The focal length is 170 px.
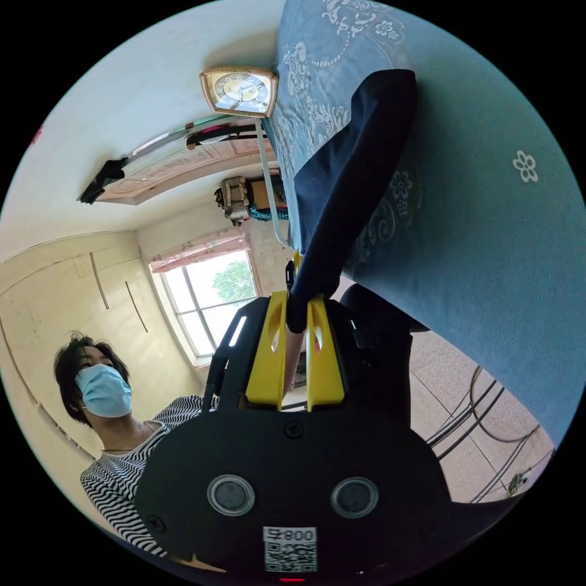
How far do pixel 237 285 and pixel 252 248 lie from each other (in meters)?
1.388

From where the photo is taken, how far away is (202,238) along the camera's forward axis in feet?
15.292

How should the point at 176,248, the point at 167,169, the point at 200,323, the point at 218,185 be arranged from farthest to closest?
1. the point at 200,323
2. the point at 176,248
3. the point at 218,185
4. the point at 167,169

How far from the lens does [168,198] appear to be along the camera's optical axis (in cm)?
298.2

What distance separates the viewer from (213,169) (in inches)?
103.22

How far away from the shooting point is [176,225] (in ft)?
14.068

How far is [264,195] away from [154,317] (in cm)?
524.3

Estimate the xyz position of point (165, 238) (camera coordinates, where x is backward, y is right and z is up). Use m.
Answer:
(-4.340, -4.138, 1.911)

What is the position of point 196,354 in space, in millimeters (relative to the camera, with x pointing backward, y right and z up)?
(-6403, -4232, -2353)

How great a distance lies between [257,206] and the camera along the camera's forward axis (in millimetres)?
3637

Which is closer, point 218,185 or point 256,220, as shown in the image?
point 218,185

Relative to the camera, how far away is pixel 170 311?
213.23 inches

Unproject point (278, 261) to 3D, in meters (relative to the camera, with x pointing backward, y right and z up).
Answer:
(-5.556, -0.583, 1.223)

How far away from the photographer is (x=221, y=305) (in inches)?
232.54

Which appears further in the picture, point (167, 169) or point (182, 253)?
point (182, 253)

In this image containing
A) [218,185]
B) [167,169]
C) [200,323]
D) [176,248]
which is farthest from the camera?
[200,323]

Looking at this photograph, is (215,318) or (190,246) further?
(215,318)

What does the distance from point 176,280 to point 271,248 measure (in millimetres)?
3567

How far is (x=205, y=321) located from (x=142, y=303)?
2.408 meters

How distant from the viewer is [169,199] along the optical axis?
308.1cm

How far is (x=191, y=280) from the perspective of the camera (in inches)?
209.37

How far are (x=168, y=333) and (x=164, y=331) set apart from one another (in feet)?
0.640

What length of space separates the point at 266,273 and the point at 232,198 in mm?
2733
